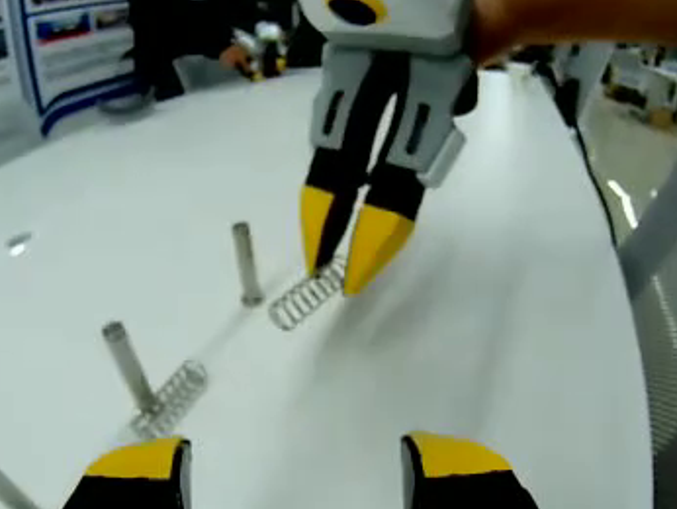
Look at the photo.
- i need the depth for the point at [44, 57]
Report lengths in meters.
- About 1.589 meters.
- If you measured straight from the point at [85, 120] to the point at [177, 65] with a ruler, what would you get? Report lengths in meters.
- About 1.104 meters.
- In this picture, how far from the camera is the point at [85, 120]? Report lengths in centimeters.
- About 194.0 centimeters.
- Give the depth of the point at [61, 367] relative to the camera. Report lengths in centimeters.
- About 21.9 centimeters.
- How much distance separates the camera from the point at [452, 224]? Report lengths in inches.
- About 14.4 inches.
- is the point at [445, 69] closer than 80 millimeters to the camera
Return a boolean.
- False
